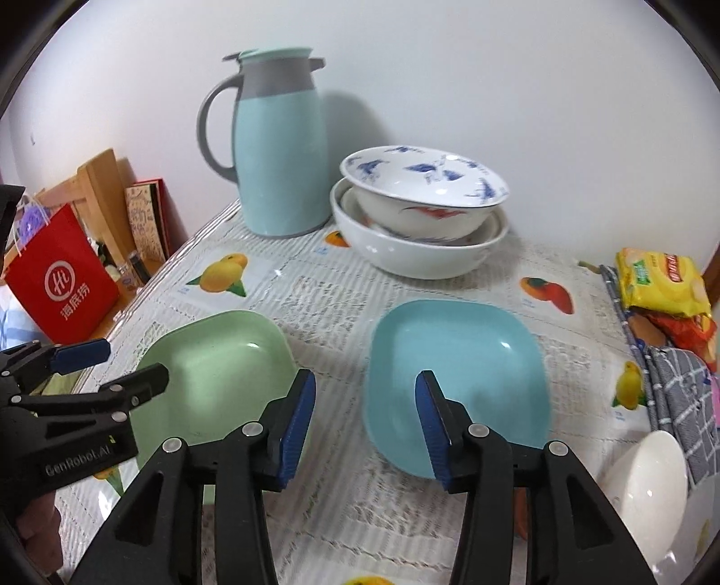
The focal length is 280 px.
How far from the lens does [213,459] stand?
0.064 m

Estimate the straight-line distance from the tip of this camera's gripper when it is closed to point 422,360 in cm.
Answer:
9.8

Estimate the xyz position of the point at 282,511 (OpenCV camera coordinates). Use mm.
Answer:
(-56, 138, 143)

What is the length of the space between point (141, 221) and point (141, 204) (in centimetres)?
5.0

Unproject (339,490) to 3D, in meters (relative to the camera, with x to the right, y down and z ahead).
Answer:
(-0.018, 0.123, 0.157)

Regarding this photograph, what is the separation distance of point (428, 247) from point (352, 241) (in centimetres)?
8.0

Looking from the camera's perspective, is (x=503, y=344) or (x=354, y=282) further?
(x=354, y=282)

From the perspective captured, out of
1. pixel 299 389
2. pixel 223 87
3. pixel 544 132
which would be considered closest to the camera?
pixel 299 389

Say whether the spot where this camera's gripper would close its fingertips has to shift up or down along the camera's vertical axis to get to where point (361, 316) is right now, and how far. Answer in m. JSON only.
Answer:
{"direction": "up", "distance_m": 0.028}

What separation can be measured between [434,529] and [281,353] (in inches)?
6.64

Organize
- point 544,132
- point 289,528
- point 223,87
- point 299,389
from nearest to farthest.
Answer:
point 299,389, point 289,528, point 223,87, point 544,132

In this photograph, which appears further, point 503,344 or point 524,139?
point 524,139

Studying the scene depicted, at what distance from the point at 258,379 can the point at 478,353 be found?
0.590 ft

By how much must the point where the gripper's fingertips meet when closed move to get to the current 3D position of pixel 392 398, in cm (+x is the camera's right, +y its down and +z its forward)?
(1.9, 3.0, 6.7)

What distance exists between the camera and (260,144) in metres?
0.250

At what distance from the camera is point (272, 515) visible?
14.0 centimetres

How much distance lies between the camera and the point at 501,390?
7.79 inches

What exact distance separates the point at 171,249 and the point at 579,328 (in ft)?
2.785

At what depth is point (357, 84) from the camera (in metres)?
0.291

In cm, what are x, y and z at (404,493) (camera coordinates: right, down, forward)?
(2.6, 12.6, 15.6)

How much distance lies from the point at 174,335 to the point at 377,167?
0.958 feet

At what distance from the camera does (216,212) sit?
51.5 cm

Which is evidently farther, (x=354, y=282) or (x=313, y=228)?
(x=313, y=228)

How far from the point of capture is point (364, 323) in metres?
0.251

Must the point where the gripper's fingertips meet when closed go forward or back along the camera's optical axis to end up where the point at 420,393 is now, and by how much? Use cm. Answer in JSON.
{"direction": "back", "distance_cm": 2.0}

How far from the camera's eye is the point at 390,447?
0.531 feet

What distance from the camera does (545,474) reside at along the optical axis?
55mm
